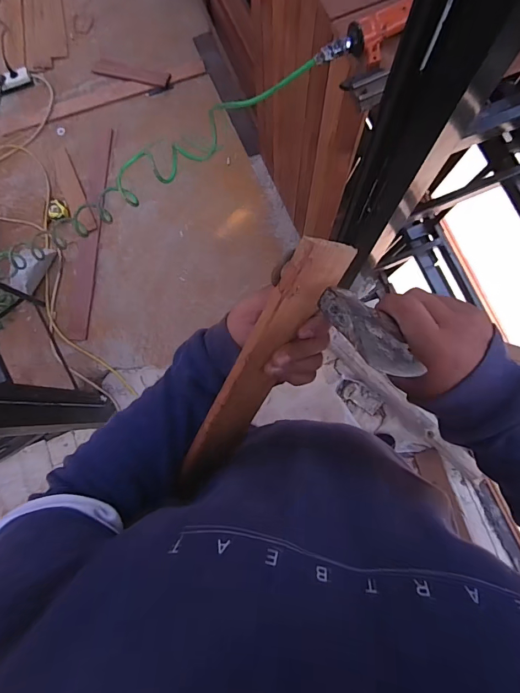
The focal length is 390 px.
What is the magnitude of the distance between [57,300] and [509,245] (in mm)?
1510

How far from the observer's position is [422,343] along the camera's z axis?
298 millimetres

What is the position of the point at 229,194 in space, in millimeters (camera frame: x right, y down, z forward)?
(-116, -577, 1471)

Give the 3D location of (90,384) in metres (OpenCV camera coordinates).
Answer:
(-0.580, 0.131, 1.331)

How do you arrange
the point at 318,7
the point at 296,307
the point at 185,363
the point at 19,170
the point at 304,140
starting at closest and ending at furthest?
the point at 296,307 → the point at 185,363 → the point at 318,7 → the point at 304,140 → the point at 19,170

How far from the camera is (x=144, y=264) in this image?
144.1 cm

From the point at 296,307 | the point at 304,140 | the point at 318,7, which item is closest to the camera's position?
the point at 296,307

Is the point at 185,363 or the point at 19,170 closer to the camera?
the point at 185,363

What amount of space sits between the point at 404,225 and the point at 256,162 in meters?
0.635

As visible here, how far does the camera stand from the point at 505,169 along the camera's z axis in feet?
2.767

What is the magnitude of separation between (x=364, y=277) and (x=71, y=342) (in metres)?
1.040

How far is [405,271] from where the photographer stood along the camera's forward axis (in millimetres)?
1337

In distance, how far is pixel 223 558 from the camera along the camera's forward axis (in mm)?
223

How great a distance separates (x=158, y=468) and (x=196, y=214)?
4.146ft

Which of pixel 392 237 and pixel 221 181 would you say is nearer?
pixel 392 237

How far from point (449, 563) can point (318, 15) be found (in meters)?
0.830

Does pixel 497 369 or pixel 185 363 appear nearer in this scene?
pixel 497 369

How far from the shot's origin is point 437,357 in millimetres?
296

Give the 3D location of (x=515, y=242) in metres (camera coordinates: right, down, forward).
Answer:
(0.761, -0.310, 1.155)

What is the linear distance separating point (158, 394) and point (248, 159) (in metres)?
1.325

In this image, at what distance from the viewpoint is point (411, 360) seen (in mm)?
275

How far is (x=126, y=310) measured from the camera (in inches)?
55.78

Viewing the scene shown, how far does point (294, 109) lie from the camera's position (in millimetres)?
953
